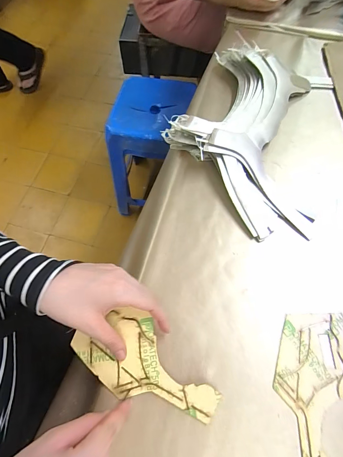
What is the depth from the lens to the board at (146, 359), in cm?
29.4
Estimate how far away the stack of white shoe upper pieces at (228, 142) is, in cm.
41.8
